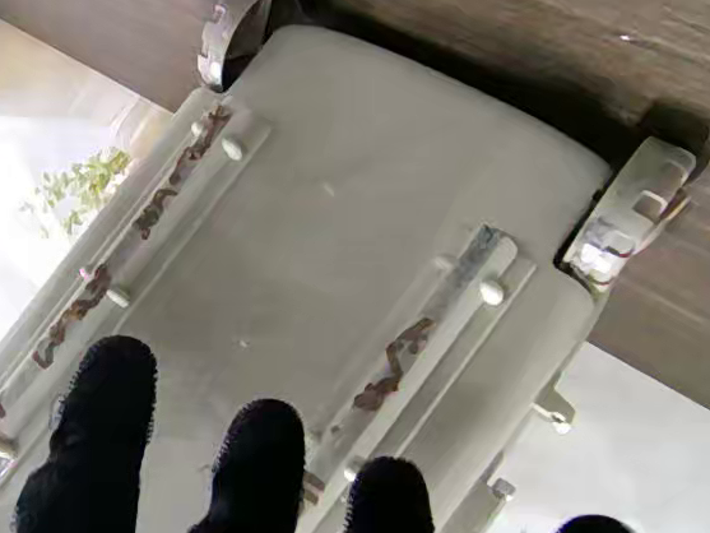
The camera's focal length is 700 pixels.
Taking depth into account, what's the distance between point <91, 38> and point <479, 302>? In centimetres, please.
44.2

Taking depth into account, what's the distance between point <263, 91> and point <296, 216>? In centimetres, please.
5.9

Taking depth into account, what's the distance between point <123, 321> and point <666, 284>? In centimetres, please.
24.5

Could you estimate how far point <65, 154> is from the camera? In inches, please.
22.8

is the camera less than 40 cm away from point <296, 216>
Yes.

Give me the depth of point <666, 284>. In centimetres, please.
35.3

